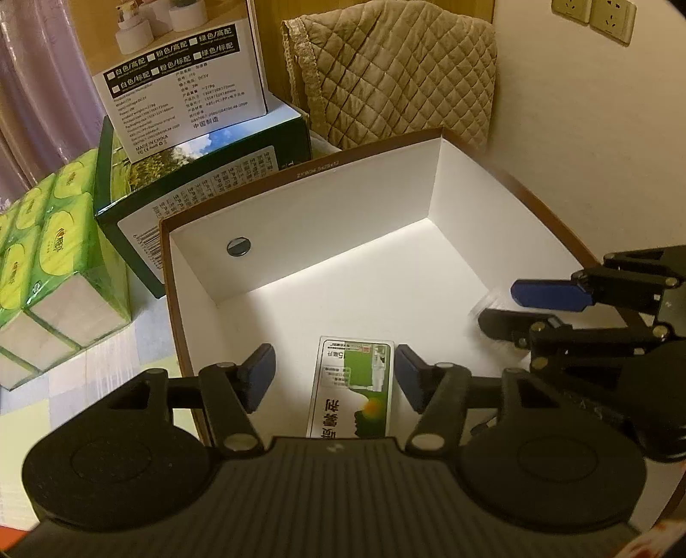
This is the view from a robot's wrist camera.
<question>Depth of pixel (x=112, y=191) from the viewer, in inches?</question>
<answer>8.5 inches.</answer>
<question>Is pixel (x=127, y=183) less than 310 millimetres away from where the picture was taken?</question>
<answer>Yes.</answer>
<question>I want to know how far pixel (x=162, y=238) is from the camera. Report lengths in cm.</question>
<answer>Close to 18.7 centimetres.</answer>
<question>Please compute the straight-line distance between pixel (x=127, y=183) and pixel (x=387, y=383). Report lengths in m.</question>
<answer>Straight line: 0.257 metres.</answer>
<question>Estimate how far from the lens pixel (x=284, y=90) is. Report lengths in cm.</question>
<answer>42.1 centimetres.</answer>
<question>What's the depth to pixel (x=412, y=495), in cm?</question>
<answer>I'd say 4.5 centimetres.</answer>
